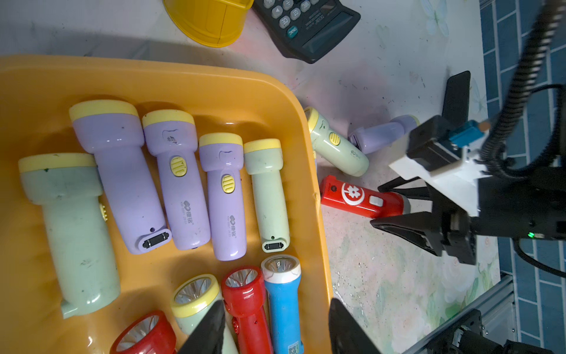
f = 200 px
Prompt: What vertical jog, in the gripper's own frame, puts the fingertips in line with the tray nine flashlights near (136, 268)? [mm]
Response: down 67

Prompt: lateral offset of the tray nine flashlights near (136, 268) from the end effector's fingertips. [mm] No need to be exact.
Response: left 141

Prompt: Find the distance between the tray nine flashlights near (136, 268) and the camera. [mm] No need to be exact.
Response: 198

